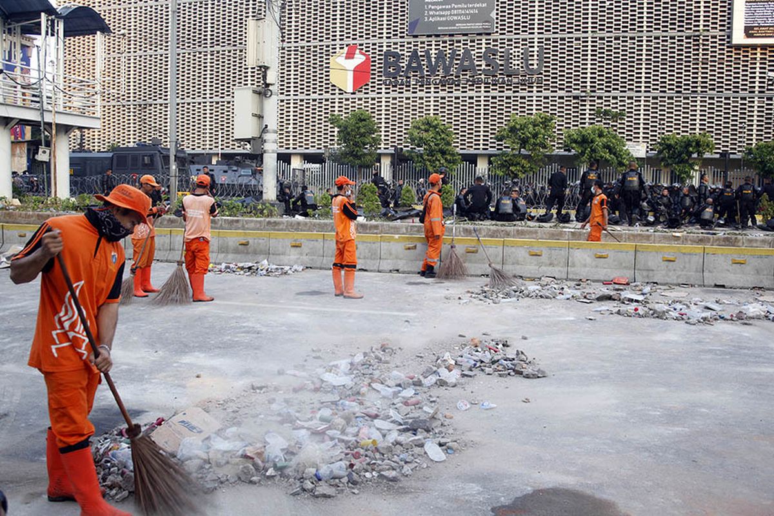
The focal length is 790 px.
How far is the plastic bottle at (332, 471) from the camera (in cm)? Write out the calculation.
Opposite edges: (316, 476), (347, 467)
Physical span ≈ 19.4 cm
Apparent span = √((347 − 316)² + (476 − 467)²) = 32 px
Distance = focal length × physical span ÷ apparent span = 790 × 19.4 ÷ 32 = 478.9 cm
